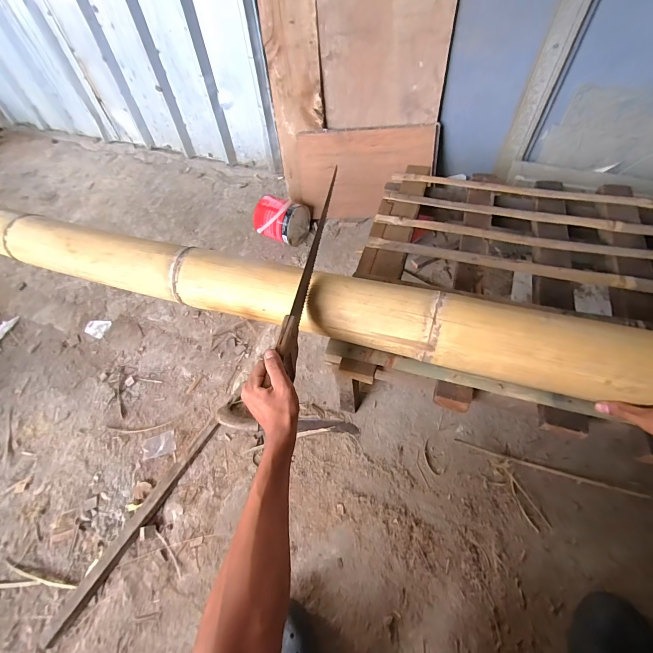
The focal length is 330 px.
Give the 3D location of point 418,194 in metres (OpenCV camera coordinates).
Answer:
(0.232, -0.336, 0.834)

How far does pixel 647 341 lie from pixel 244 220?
131.1cm

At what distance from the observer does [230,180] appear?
1.581 metres

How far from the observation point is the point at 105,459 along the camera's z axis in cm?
87.4

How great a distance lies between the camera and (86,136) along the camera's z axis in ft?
6.189

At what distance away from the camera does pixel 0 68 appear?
66.92 inches

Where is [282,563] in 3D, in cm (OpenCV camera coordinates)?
(-4.8, 26.0, 36.1)

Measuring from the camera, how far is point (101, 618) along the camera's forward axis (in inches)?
26.24

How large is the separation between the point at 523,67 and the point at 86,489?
159.5 cm

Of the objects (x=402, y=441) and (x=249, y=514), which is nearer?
(x=249, y=514)

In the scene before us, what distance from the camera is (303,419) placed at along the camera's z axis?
849 mm

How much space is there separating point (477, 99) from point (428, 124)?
151 millimetres

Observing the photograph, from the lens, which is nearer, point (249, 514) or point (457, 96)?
point (249, 514)

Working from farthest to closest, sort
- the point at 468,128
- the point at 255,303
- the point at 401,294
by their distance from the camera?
the point at 468,128 > the point at 255,303 > the point at 401,294

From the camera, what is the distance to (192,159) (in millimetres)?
1674

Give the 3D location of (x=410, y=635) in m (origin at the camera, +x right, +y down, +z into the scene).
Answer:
(0.157, 0.578, 0.615)

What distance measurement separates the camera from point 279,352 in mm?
471

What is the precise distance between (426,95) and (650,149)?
2.124 ft

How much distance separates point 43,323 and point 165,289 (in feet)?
2.892

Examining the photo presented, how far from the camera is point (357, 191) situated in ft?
4.078

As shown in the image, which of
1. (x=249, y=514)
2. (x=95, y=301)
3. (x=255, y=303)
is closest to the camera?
(x=249, y=514)

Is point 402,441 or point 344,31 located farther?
point 344,31

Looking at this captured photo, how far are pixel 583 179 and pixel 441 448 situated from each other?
90.2 cm
